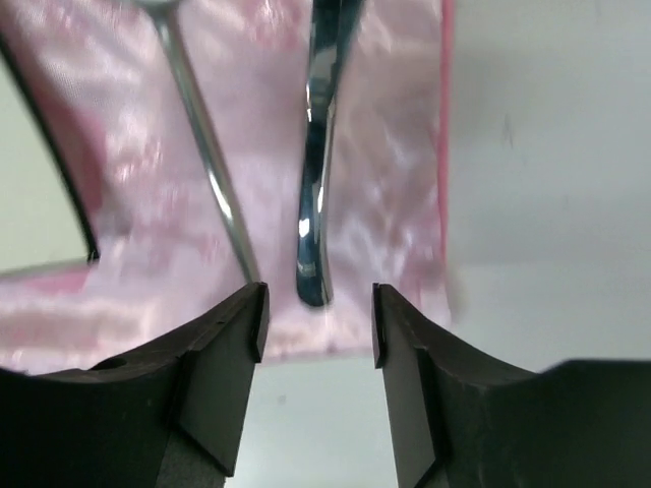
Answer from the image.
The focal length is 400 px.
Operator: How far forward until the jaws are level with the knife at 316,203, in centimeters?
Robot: I'd say 5.3 centimeters.
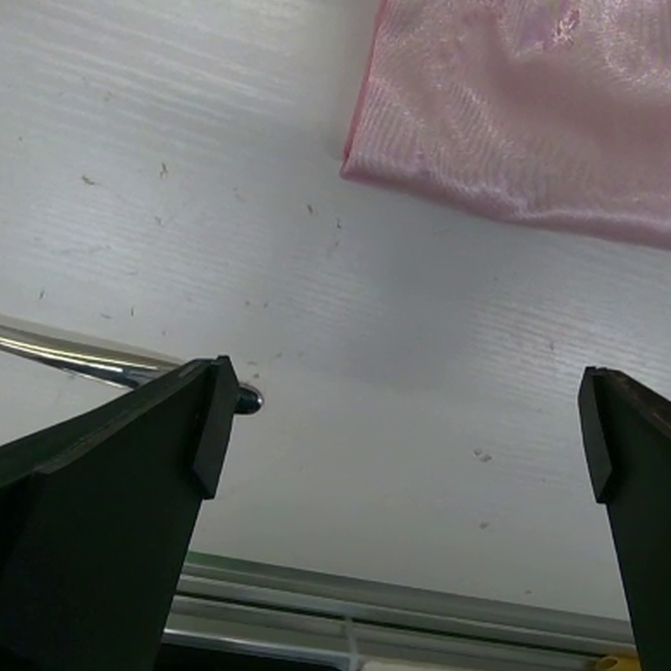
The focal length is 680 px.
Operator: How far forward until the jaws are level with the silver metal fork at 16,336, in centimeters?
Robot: I'd say 6.8 centimeters.
